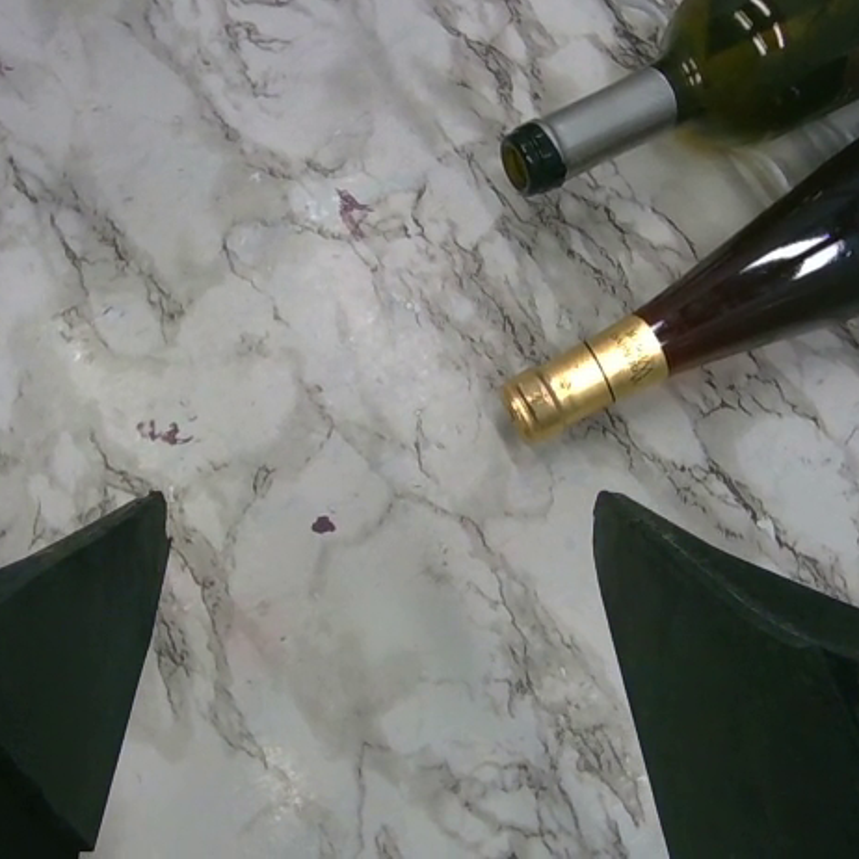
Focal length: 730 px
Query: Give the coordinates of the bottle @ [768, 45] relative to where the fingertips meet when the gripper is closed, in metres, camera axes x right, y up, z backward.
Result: (0.150, 0.167, -0.136)
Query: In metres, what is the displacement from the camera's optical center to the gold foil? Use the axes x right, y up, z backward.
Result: (0.084, 0.022, -0.284)
